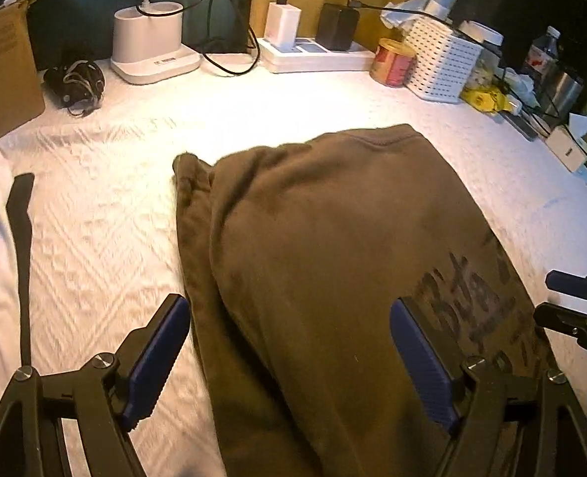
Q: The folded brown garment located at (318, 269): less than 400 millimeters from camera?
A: Yes.
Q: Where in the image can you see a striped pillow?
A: Can't see any striped pillow.
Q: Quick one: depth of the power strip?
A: Approx. 352 millimeters.
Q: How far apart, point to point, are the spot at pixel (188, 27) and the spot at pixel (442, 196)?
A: Approx. 367 millimeters.
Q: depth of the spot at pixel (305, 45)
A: Approx. 360 millimeters.
